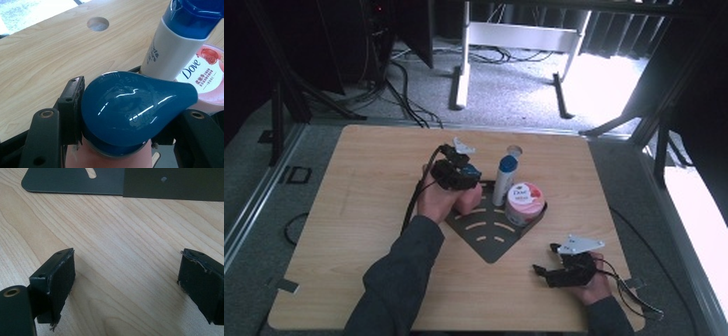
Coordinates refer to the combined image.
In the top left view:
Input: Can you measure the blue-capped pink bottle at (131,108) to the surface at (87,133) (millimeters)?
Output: 29 mm
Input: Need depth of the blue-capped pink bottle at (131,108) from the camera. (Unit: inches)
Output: 3 in
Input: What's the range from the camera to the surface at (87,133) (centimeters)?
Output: 8 cm
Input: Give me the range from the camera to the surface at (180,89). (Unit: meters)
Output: 0.08 m
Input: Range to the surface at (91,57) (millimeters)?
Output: 289 mm
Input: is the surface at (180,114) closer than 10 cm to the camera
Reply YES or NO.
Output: YES
